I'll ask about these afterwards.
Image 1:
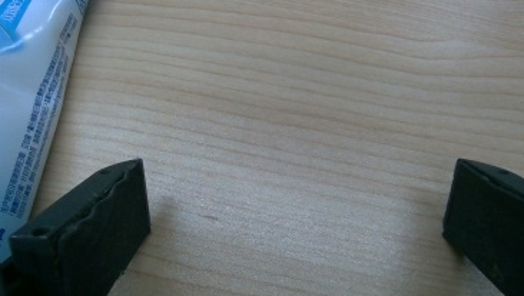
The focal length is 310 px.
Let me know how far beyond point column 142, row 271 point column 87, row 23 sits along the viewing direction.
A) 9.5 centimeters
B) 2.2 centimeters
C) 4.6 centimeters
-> C)
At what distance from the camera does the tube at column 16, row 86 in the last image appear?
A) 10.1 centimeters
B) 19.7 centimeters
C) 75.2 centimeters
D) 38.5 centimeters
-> A)
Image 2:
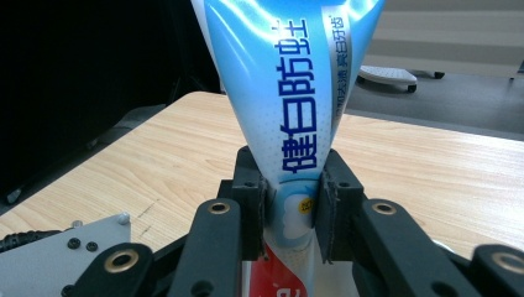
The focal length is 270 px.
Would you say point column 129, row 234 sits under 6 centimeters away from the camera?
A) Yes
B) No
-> B)
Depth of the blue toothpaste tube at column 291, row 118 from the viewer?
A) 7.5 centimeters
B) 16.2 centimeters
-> A)
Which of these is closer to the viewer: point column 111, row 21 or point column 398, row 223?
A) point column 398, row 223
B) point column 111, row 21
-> A)
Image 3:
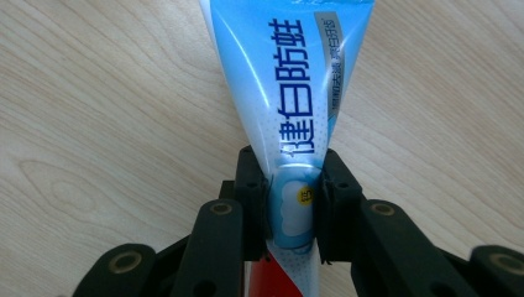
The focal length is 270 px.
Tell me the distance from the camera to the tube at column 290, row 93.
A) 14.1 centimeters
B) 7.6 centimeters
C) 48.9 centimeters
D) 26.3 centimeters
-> B)
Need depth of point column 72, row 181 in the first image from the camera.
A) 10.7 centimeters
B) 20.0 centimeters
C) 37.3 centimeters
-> A)
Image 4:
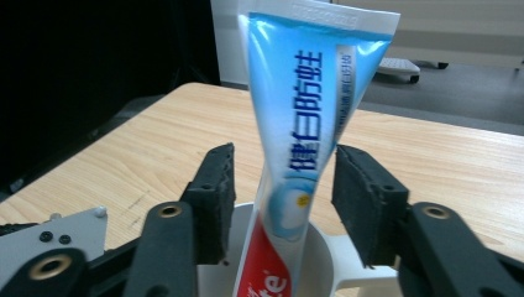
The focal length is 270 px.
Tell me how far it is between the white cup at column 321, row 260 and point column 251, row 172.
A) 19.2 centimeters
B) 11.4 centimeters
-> A)
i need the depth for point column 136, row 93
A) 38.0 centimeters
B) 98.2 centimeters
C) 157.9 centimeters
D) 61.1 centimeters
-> C)
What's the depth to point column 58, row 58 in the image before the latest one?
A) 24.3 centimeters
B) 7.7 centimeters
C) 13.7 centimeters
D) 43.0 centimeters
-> C)
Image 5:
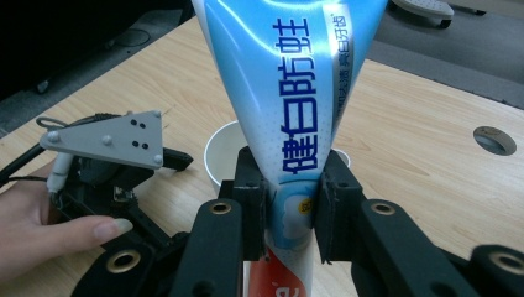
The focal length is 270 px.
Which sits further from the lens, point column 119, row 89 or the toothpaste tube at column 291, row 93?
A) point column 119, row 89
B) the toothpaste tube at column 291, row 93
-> A)
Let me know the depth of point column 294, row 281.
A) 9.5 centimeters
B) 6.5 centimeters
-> A)
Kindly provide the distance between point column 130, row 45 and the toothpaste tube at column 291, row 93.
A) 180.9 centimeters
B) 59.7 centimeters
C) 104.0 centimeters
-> A)
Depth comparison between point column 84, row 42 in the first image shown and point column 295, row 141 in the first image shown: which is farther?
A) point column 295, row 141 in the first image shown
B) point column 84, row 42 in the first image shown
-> B)
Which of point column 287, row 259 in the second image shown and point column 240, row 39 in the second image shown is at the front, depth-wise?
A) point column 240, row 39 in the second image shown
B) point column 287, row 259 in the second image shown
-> A)
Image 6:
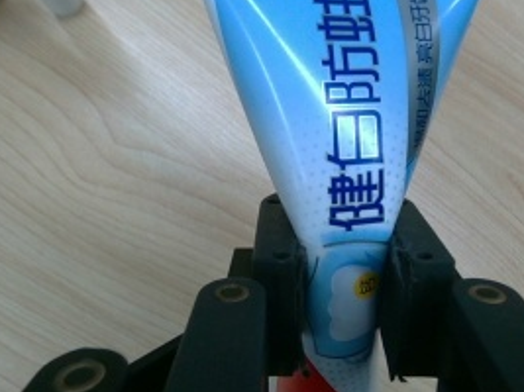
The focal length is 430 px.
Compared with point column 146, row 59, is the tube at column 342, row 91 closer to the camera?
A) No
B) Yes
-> B)
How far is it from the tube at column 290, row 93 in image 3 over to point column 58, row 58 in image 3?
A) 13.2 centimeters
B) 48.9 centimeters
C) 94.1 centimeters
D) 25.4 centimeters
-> A)
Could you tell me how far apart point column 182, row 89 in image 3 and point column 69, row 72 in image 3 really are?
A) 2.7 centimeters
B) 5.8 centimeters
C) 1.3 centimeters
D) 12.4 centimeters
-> B)
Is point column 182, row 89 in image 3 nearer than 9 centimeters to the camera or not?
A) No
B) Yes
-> A)
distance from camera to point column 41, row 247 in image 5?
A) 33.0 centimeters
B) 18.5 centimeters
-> B)
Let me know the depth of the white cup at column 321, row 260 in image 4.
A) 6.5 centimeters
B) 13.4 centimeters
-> B)
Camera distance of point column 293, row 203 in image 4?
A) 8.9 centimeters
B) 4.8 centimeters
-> A)
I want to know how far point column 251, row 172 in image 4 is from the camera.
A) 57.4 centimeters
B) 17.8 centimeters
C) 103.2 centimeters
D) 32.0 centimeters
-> D)
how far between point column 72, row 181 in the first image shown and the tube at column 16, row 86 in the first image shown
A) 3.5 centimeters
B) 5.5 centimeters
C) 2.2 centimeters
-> A)
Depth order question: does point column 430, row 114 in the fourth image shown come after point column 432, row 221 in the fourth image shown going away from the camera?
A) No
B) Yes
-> B)
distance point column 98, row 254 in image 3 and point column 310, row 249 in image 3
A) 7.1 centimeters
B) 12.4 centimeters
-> B)
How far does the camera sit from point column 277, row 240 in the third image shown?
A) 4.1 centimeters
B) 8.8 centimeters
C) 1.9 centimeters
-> B)
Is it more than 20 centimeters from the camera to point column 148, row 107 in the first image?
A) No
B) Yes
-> A)
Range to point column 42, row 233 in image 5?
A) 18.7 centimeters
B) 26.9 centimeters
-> A)
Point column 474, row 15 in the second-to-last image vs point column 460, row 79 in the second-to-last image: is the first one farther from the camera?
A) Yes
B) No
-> A)
